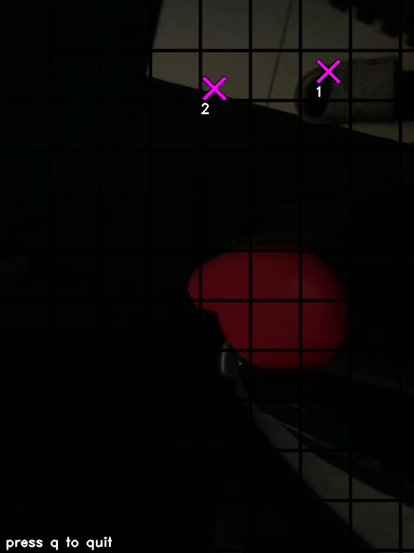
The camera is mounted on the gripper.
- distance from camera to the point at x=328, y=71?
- The camera is 27.4 inches from the point at x=328, y=71.
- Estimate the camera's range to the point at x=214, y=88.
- About 28.3 inches from the camera.
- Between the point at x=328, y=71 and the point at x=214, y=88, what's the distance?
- Approximately 9.2 inches.
